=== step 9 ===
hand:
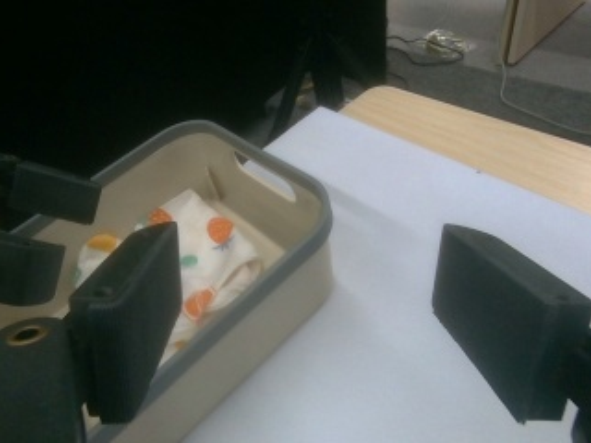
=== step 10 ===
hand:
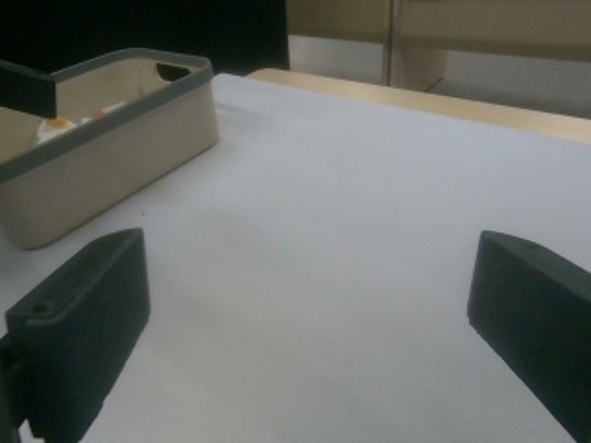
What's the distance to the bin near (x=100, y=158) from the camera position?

13.8 inches

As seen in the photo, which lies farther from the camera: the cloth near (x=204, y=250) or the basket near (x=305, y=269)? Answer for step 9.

the cloth

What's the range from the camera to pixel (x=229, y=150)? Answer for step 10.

17.7 inches

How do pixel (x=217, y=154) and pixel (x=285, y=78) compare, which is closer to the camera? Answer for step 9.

pixel (x=217, y=154)

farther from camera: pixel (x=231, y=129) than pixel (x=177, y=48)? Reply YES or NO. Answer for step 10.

NO

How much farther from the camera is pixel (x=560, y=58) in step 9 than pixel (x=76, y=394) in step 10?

57.7 inches

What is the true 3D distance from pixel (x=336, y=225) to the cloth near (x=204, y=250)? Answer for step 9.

4.6 inches

